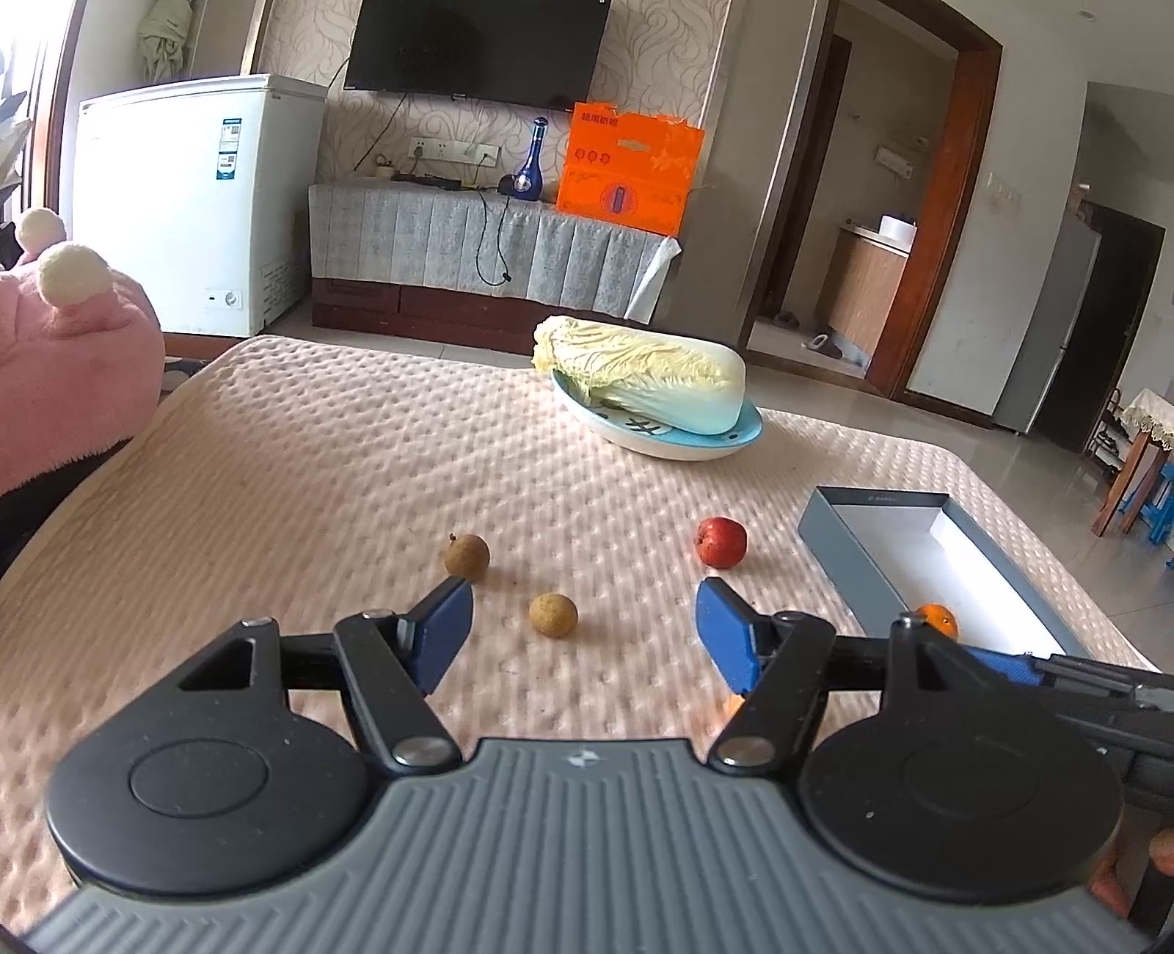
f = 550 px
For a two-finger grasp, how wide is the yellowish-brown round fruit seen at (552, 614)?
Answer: 2.5 centimetres
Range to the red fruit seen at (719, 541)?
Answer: 34.2 centimetres
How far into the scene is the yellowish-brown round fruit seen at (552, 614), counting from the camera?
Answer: 27.0 centimetres
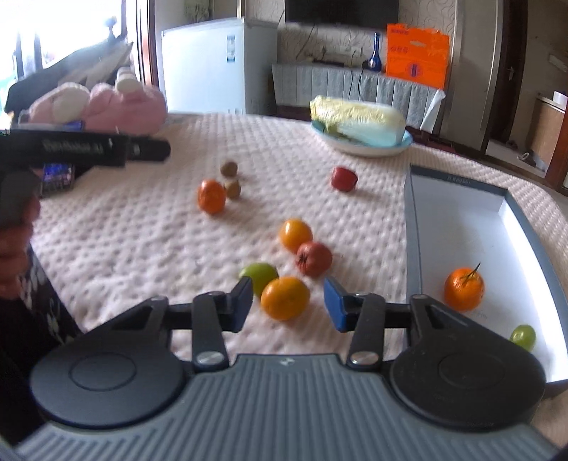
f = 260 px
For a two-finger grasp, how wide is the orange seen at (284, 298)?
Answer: 3.6 centimetres
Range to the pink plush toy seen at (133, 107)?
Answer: 44.6 centimetres
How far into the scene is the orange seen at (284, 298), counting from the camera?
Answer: 18.3 centimetres
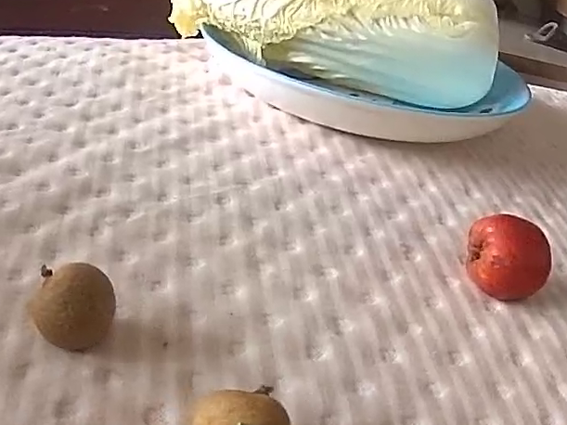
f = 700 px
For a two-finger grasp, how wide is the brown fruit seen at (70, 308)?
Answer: 2.5 centimetres
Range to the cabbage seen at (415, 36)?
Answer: 35.4 centimetres
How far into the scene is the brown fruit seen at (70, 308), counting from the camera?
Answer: 20.1 centimetres
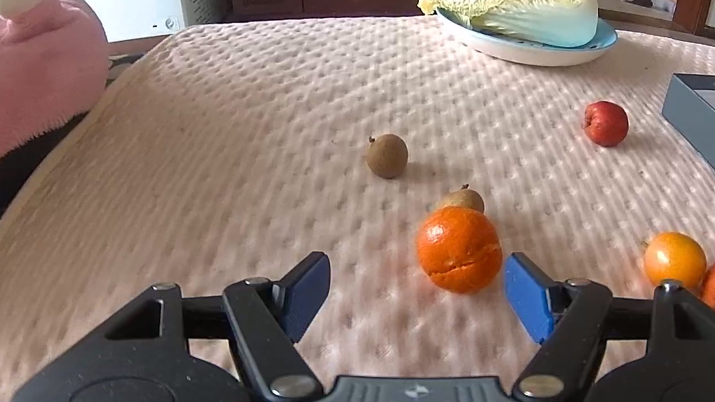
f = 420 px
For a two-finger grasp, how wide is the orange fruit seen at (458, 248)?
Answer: 3.6 centimetres
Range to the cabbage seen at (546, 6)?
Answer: 39.5 centimetres
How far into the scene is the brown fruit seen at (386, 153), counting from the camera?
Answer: 24.9 centimetres
